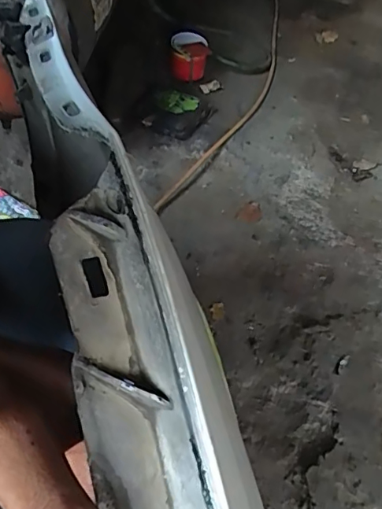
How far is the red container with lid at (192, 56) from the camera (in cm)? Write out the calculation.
Opposite edges: (189, 30), (189, 82)
True span ≈ 10.3 cm
Span in the image = 82 − 30 = 52 px
Focal length ≈ 500 px
Distance = focal length × true span ÷ span in the image = 500 × 10.3 ÷ 52 = 99.0 cm
